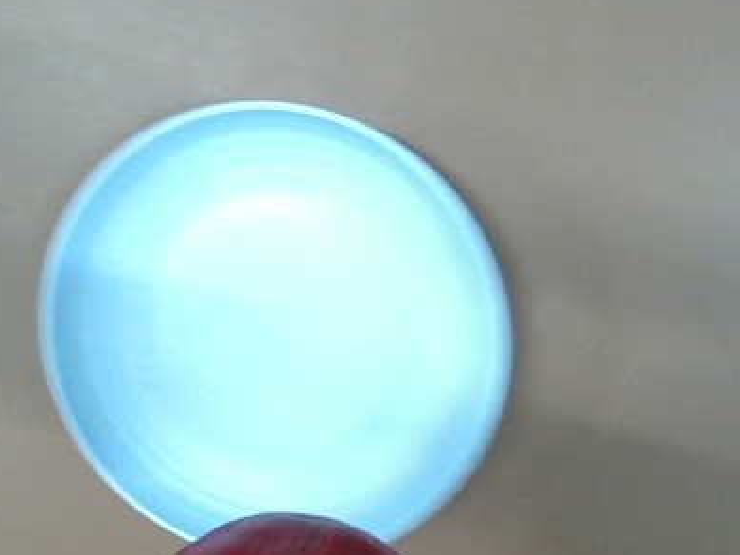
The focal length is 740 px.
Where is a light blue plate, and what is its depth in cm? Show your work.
Position in the image: (275, 311)
Edges: (40, 318), (507, 322)
Span in pixels = √((507 - 40)² + (322 - 318)²) = 467 px
Actual span ≈ 20.0 cm
Distance from the camera = focal length · actual span / span in pixels = 740 · 20.0 / 467 = 31.7 cm
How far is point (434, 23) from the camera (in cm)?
28.7
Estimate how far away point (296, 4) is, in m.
0.293
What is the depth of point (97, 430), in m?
0.338
